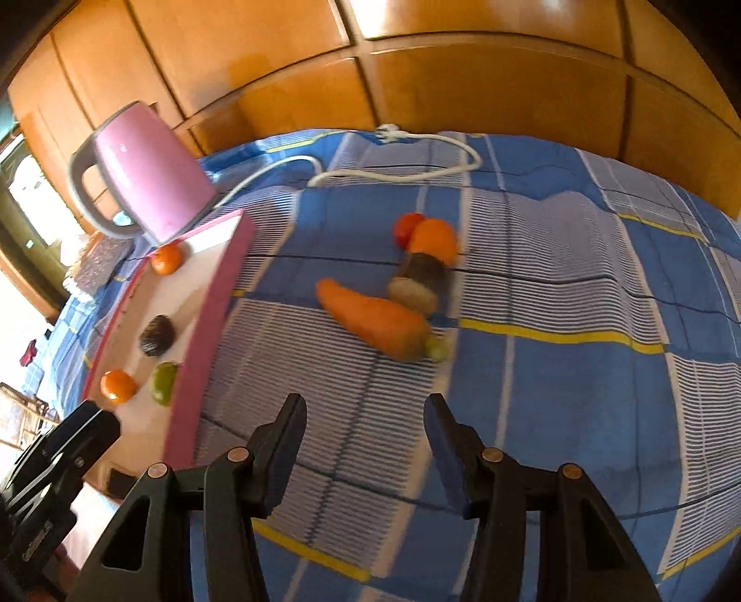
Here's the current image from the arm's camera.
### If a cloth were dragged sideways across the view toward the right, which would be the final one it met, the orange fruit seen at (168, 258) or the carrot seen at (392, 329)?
the carrot

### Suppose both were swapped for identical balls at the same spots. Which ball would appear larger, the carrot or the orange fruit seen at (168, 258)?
the carrot

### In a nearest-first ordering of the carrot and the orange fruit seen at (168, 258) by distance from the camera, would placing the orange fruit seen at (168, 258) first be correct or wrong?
wrong

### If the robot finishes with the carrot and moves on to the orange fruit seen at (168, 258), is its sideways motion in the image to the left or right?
left

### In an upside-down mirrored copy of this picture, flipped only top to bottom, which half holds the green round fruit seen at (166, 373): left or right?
left

